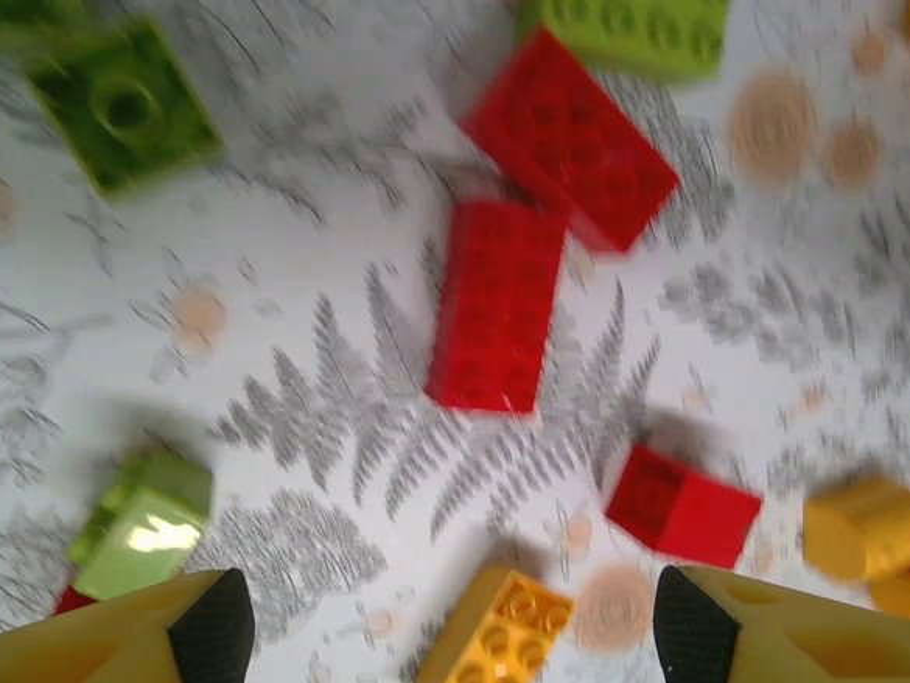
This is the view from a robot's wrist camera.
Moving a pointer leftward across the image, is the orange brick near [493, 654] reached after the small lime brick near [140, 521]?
no
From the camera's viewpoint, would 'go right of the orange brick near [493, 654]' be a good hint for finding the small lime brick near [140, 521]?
no
